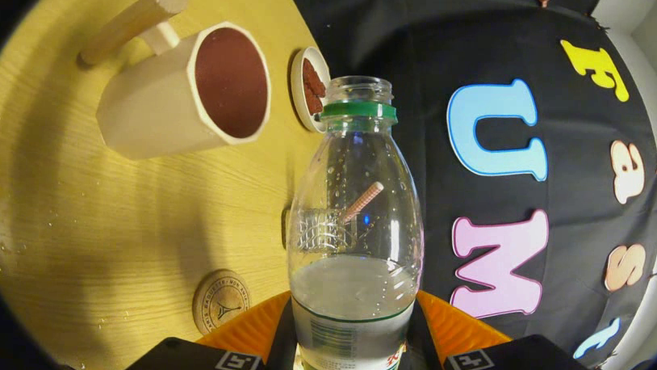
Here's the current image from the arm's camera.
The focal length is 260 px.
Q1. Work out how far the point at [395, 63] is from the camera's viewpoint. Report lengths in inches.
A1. 29.6

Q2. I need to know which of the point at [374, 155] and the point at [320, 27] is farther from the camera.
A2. point at [320, 27]

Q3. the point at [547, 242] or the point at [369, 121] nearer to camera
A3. point at [369, 121]

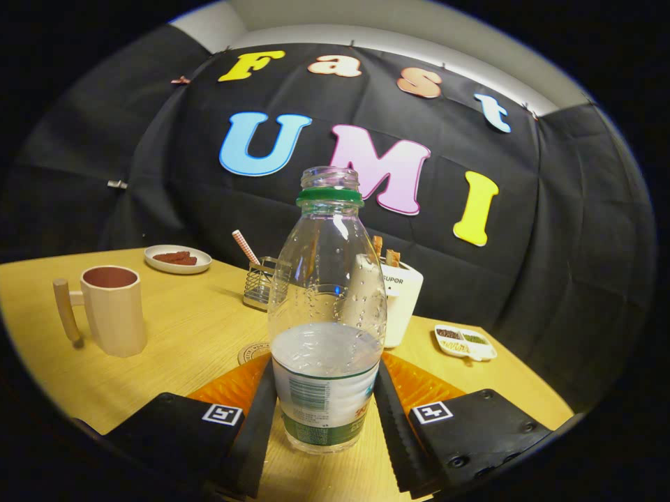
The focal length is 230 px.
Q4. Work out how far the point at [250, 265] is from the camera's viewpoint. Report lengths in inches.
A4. 17.7

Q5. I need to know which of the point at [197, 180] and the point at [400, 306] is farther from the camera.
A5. point at [197, 180]

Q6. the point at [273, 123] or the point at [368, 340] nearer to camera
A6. point at [368, 340]

